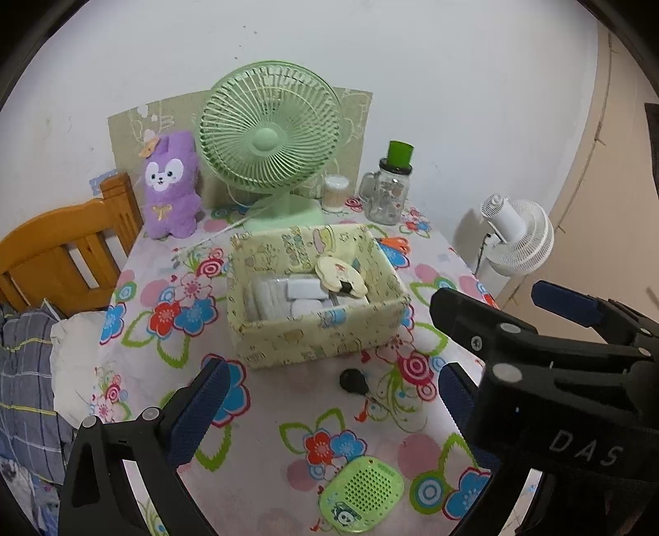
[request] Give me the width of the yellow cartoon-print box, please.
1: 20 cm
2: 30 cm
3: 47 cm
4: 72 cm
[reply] 1
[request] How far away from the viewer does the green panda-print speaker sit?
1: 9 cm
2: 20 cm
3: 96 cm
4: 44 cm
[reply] 2
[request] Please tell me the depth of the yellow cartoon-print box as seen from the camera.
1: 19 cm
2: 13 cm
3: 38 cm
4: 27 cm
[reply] 4
